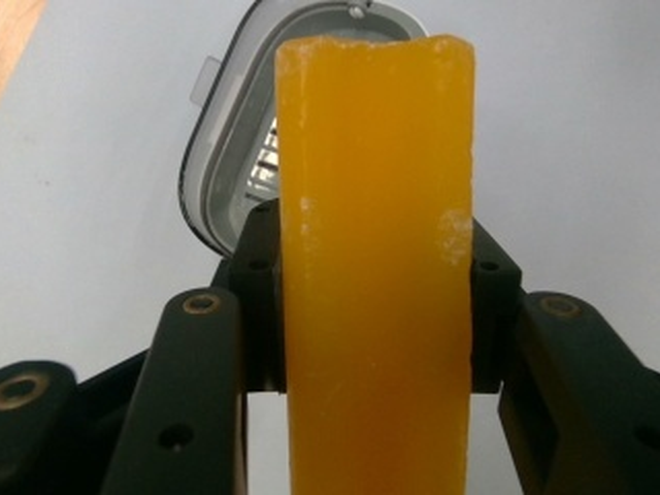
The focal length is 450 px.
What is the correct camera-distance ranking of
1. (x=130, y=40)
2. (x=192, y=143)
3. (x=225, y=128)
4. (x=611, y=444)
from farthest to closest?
(x=130, y=40), (x=225, y=128), (x=192, y=143), (x=611, y=444)

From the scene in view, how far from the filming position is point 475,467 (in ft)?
0.698

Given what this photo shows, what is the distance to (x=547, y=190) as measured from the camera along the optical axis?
21.9cm

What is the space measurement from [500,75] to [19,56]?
30.0cm

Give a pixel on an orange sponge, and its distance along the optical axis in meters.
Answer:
[376,256], 0.075 meters

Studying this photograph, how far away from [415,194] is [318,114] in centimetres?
2.1

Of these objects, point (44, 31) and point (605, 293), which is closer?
point (605, 293)

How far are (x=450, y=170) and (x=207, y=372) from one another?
0.050 meters

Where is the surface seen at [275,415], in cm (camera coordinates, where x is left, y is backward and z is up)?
(2.8, -22.7, -8.6)

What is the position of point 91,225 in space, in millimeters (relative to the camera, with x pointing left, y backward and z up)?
(134, -249, 12)

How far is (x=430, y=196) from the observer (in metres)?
0.075

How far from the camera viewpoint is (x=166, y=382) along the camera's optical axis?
0.058m

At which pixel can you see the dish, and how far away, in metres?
(223, 155), 0.210 metres

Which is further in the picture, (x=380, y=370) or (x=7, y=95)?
(x=7, y=95)

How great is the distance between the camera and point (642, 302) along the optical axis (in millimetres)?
209

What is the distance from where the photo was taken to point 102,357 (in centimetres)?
24.1

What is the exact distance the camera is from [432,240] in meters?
0.076

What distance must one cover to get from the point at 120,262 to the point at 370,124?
0.696 ft

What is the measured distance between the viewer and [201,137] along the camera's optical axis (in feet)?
0.621
